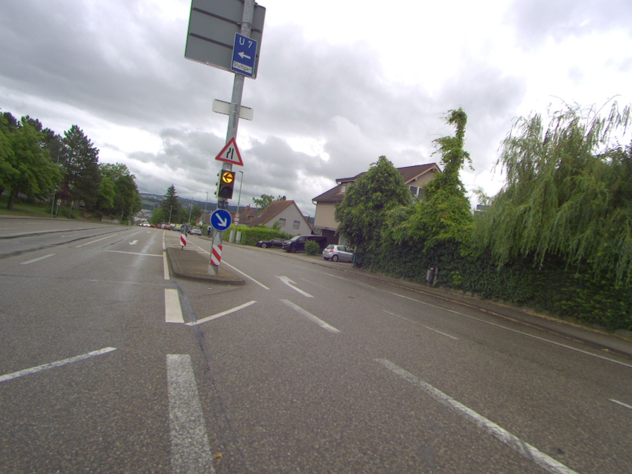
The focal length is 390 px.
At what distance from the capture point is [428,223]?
19.4 metres

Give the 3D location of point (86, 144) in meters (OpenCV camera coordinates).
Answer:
(-39.42, -15.35, 70.28)

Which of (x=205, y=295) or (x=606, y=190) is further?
(x=606, y=190)

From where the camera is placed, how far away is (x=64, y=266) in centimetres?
1054

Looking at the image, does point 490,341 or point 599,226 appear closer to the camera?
point 490,341

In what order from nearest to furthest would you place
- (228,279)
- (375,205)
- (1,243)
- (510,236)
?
(228,279), (510,236), (1,243), (375,205)

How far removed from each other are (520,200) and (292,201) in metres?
45.9

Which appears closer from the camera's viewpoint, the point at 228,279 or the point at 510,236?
the point at 228,279

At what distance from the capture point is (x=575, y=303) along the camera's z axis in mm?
12923

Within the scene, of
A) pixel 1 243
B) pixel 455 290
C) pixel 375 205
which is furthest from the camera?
pixel 375 205

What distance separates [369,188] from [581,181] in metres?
14.8

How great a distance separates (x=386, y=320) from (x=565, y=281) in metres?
8.43

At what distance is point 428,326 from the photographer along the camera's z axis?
29.0 ft

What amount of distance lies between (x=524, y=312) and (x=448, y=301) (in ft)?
9.53

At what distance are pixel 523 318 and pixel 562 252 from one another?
8.50 ft

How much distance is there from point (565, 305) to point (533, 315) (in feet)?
4.20

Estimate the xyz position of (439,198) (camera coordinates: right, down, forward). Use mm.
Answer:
(6233, -1843, 19396)

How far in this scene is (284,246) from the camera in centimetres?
4191

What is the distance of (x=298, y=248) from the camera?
136ft

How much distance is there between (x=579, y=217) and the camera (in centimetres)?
1245

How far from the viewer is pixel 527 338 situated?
9244 mm

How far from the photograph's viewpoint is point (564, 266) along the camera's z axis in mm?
13483

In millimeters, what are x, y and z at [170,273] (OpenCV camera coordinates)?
(-4266, 1040, 11750)
